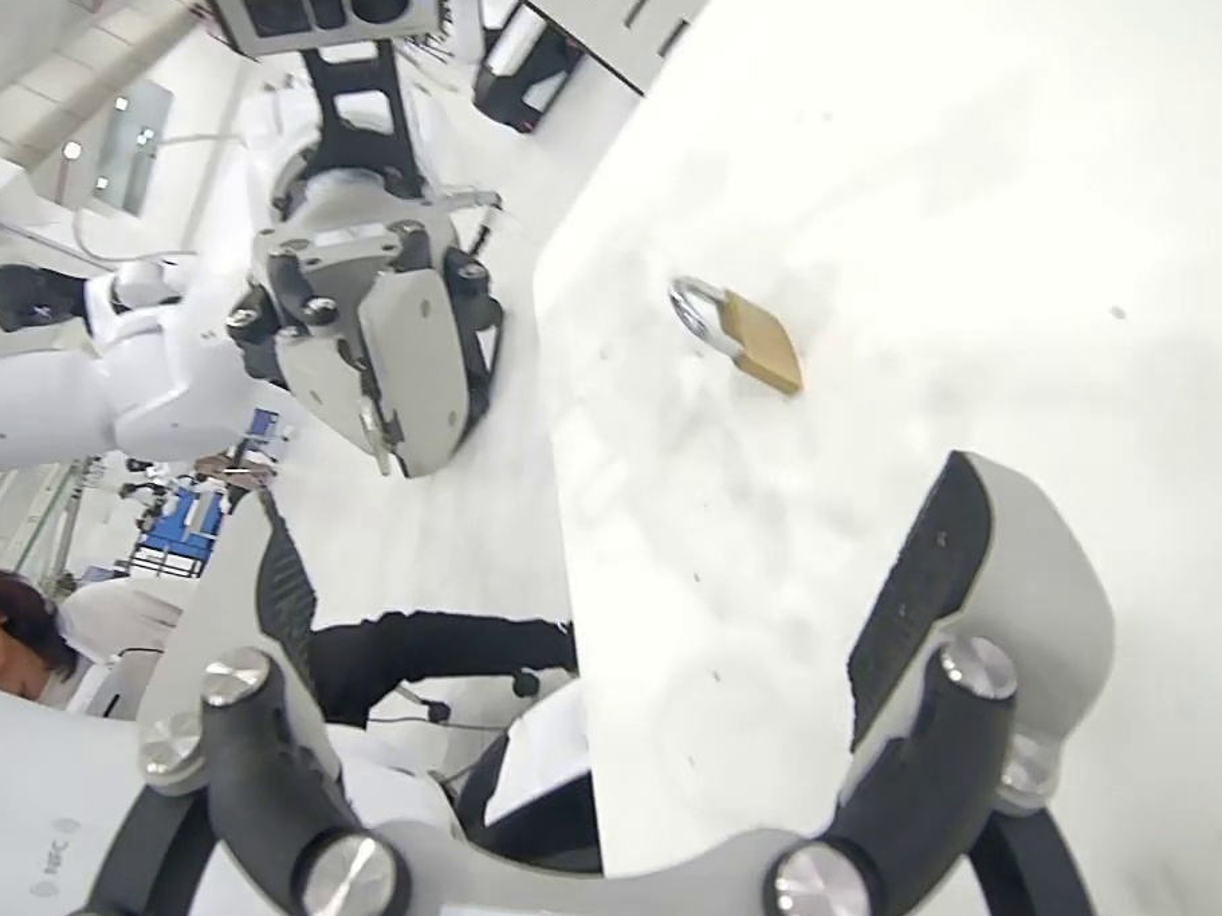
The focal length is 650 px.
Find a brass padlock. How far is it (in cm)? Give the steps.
Position in the image: (746, 339)
Opposite edges: (672, 279), (803, 377)
Apparent span = sqrt((803 - 672)**2 + (377 - 279)**2) = 164 px
True span ~ 6.7 cm
Distance = focal length * true span / apparent span = 650 * 6.7 / 164 = 26.6 cm
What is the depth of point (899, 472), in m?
0.21
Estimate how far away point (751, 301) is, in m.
0.31
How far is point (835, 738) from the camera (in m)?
0.20
